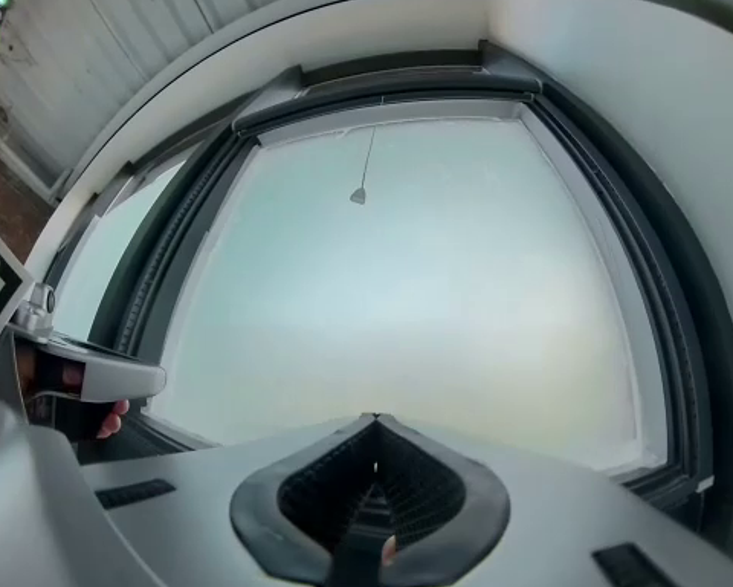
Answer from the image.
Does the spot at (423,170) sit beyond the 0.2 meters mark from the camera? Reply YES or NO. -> YES
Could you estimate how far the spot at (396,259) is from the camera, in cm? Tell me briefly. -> Seen from the camera, the spot at (396,259) lies at a depth of 33.2 centimeters.
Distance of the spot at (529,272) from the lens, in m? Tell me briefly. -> Along the camera's viewing axis, the spot at (529,272) is 0.278 meters out.
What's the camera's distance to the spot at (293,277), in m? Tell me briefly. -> The spot at (293,277) lies at roughly 0.358 meters from the camera.
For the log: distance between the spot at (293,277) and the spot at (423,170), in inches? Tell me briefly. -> The spot at (293,277) and the spot at (423,170) are 12.6 inches apart.
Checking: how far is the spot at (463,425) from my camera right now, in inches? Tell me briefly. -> Relative to the camera, the spot at (463,425) sits at a depth of 8.4 inches.
